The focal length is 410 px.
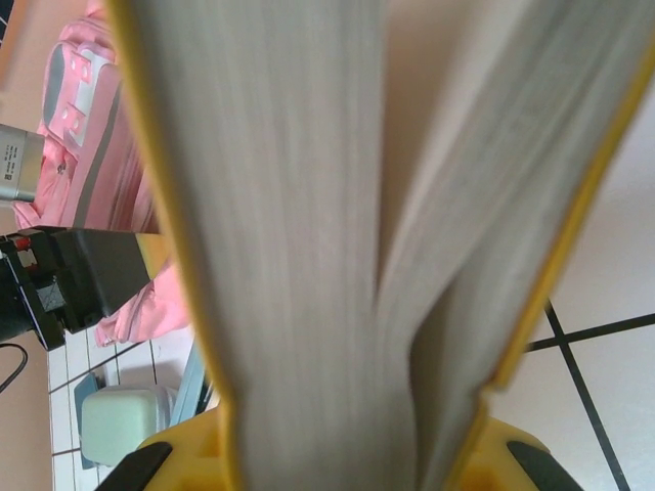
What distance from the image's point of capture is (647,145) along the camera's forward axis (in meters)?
0.16

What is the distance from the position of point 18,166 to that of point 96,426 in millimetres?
308

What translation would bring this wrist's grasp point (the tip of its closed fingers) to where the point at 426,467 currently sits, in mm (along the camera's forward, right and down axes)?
(-36, 12, -3)

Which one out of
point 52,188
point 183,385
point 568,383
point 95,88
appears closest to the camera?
point 568,383

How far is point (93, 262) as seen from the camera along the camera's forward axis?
0.25m

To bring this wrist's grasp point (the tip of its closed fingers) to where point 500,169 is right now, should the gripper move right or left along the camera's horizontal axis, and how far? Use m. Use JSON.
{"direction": "right", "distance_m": 0.021}

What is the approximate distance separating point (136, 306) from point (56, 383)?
47.0 centimetres

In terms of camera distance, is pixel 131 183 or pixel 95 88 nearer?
pixel 131 183

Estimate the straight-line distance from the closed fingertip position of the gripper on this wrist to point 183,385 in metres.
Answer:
0.28

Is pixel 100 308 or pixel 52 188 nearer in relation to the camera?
pixel 100 308

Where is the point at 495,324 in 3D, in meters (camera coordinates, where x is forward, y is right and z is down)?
(0.059, 0.025, 0.011)

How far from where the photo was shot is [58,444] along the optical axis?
0.65 metres

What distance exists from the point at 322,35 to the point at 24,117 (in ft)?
2.65

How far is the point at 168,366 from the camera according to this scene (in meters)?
0.42

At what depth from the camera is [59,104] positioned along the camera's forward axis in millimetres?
500

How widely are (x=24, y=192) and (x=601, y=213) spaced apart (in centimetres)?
30.7

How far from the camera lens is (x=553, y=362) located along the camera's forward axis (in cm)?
18.3

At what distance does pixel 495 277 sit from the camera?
57 mm

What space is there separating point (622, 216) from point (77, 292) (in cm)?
29.5

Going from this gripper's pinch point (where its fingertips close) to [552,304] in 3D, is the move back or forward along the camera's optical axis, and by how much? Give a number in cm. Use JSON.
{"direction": "forward", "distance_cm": 9.2}

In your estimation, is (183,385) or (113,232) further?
(183,385)

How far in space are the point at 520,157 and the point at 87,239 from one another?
26.4 centimetres

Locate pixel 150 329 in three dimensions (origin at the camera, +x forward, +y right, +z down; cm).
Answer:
(36.7, -16.1, 7.3)

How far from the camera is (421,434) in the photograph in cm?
6.1

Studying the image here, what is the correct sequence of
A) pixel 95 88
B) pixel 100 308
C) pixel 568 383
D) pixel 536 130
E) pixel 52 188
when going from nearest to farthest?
pixel 536 130, pixel 568 383, pixel 100 308, pixel 95 88, pixel 52 188

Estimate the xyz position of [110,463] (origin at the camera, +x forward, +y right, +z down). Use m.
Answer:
(0.394, -0.214, 0.211)

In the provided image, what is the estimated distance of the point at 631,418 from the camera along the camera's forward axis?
163mm
